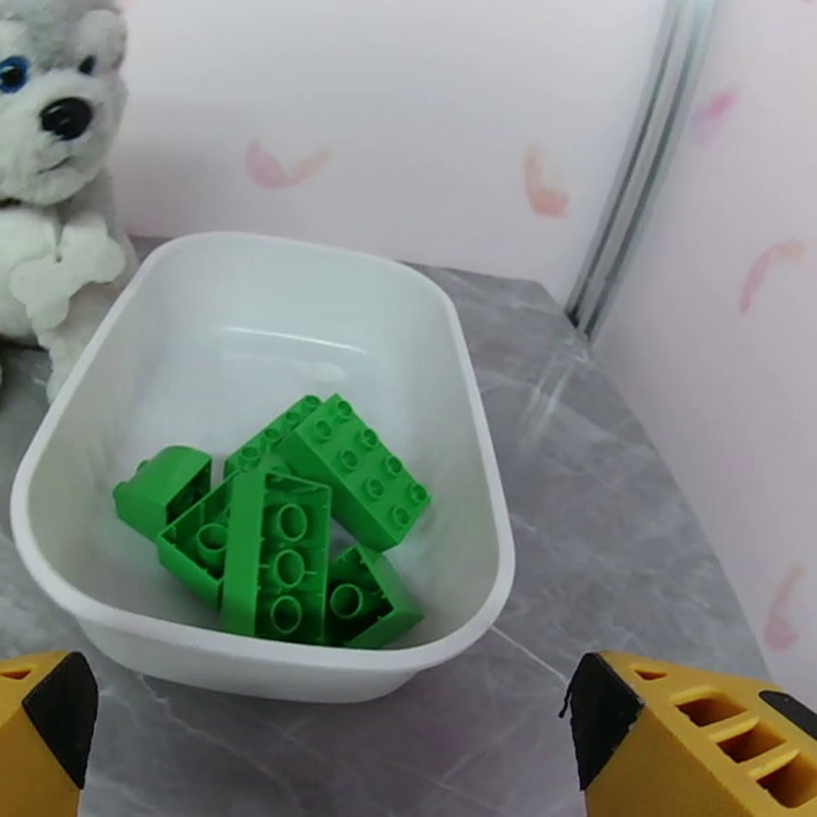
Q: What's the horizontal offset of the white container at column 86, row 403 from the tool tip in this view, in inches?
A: 3.7 inches left
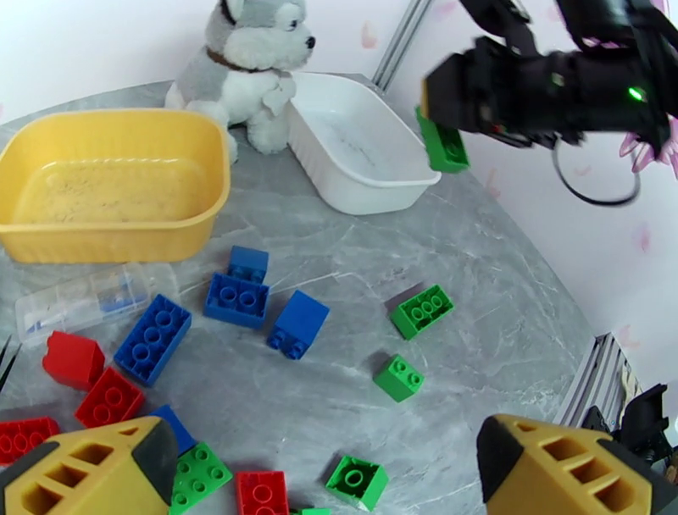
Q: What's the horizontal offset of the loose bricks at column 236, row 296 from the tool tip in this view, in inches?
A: 3.1 inches left
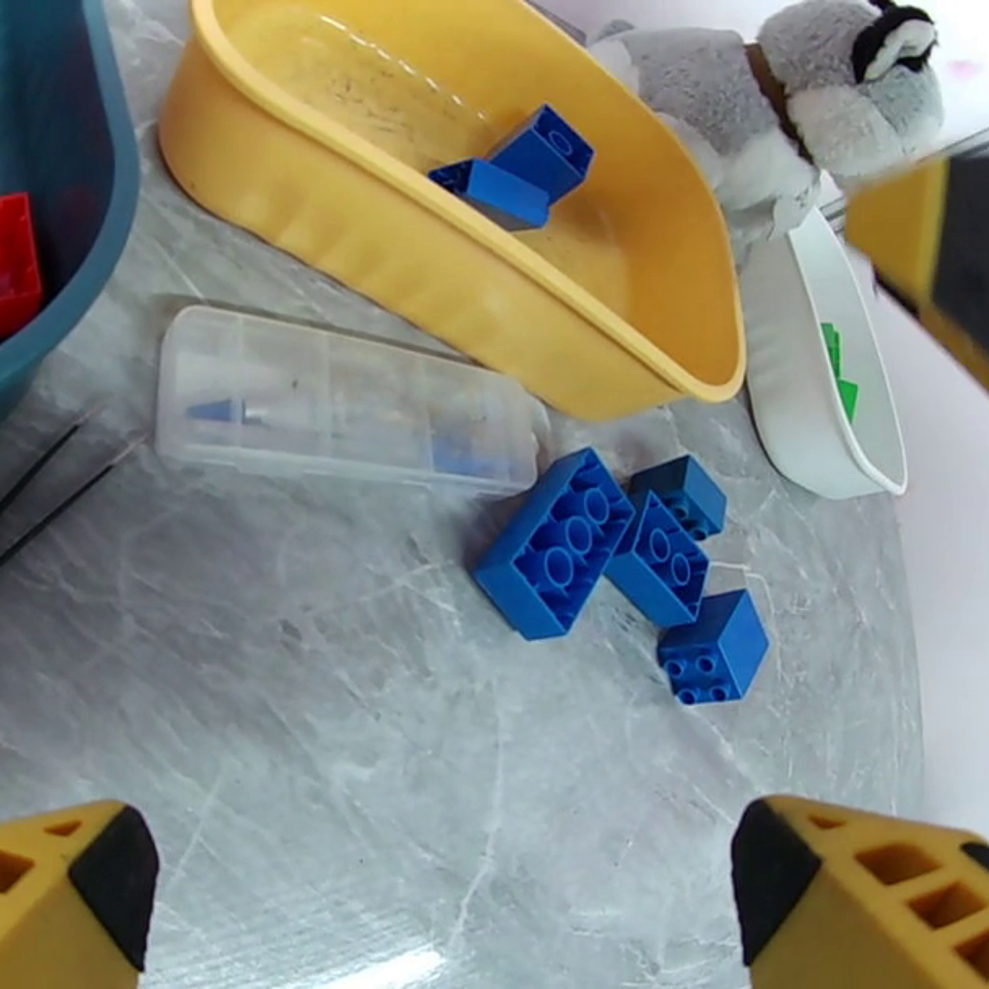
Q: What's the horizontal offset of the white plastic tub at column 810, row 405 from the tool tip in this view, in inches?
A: 8.1 inches right
